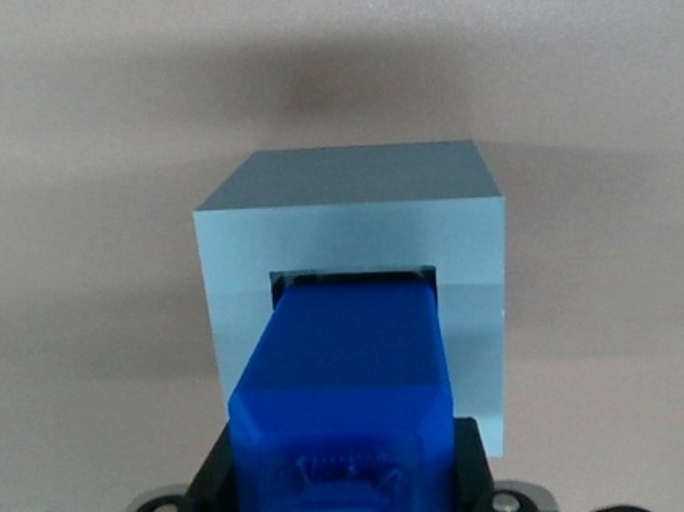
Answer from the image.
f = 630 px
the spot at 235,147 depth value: 26 centimetres.
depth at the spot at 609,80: 24 centimetres.
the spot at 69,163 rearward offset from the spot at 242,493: 14 centimetres.
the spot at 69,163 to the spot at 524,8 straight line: 19 centimetres.
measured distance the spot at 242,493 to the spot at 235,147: 16 centimetres.
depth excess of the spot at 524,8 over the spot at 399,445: 10 centimetres.
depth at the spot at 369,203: 18 centimetres.
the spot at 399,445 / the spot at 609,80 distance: 18 centimetres.
